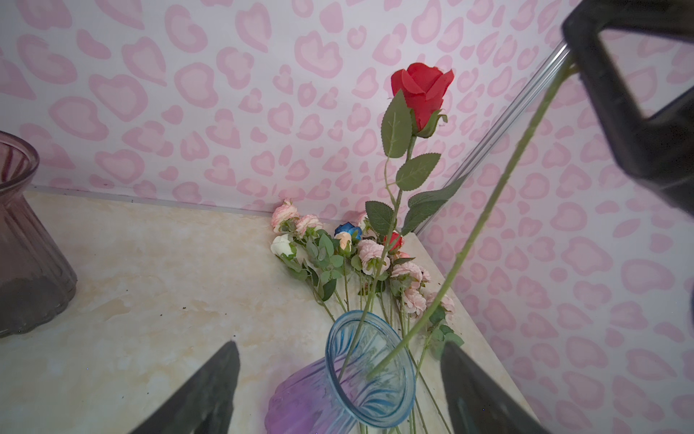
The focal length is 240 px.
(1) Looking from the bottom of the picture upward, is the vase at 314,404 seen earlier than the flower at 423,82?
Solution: Yes
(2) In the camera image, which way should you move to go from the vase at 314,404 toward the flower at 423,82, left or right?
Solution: Right
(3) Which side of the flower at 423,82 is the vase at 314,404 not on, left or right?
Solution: Right
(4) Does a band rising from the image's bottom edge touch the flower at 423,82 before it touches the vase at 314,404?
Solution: No
